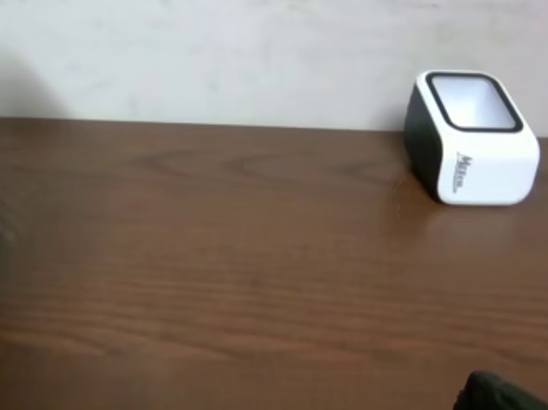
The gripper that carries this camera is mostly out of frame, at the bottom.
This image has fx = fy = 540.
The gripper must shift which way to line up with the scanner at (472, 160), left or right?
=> right
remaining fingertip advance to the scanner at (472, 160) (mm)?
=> 360
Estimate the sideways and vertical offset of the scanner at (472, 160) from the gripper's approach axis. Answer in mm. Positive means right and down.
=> (236, 92)
